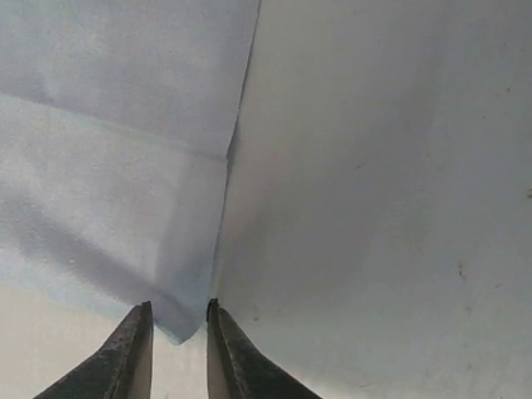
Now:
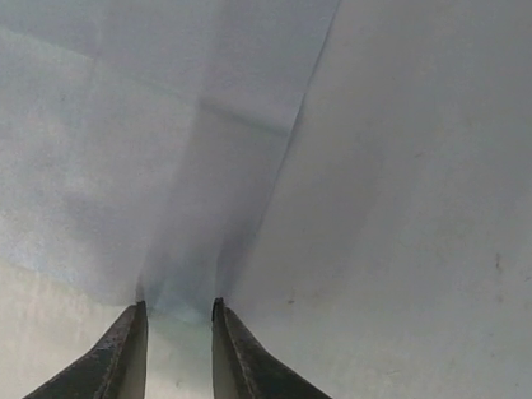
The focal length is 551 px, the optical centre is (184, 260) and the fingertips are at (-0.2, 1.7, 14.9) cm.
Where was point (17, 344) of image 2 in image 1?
[30, 363]
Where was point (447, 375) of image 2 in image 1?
[423, 386]
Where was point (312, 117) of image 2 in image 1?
[247, 139]
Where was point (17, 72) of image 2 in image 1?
out of view
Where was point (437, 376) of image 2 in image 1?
[412, 388]
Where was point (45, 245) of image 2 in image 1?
[35, 274]
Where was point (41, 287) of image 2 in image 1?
[40, 312]
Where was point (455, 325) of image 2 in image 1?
[424, 336]
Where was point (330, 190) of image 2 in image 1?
[276, 207]
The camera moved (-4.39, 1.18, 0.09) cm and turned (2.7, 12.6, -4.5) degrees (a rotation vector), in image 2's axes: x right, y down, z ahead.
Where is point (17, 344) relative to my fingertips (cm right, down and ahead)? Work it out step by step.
In image 1: (30, 363)
Lens distortion: small
Corrected for the turn = (30, 363) rotated by (-2.7, -12.6, 4.5) degrees = (-124, 383)
Parallax in x = -124 - 17 = -141 px
Pixels from centre = -124 - 184 = -308 px
Depth = (focal length * move right - pixels from centre * move ahead) / parallax = (551 * (-4.39) - (-308) * 0.09) / (-141) = (-2418.89 - (-27.72)) / (-141) = -2391.17 / (-141) = 17.0 cm
Right of the camera = (x - centre x) * depth / focal length = (17 - 184) * 17.0 / 551 = -5.2 cm
Down from the camera = (y - centre y) * depth / focal length = (344 - 260) * 17.0 / 551 = 2.6 cm
From the fingertips = (right, down, depth) - fingertips = (-5.2, 2.6, 17.0) - (-0.2, 1.7, 14.9) = (-5.0, 0.9, 2.1) cm
Between the fingers? no
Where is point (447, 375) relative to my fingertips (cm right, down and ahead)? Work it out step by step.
In image 1: (423, 386)
Lens distortion: small
Corrected for the turn = (423, 386) rotated by (-2.7, -12.6, 4.5) degrees = (281, 417)
Parallax in x = 281 - 447 = -166 px
Pixels from centre = 281 - 184 = 97 px
Depth = (focal length * move right - pixels from centre * move ahead) / parallax = (551 * (-4.39) - 97 * 0.09) / (-166) = (-2418.89 - 8.73) / (-166) = -2427.62 / (-166) = 14.6 cm
Right of the camera = (x - centre x) * depth / focal length = (447 - 184) * 14.6 / 551 = 7.0 cm
Down from the camera = (y - centre y) * depth / focal length = (375 - 260) * 14.6 / 551 = 3.0 cm
From the fingertips = (right, down, depth) - fingertips = (7.0, 3.0, 14.6) - (-0.2, 1.7, 14.9) = (7.2, 1.3, -0.3) cm
Between the fingers? no
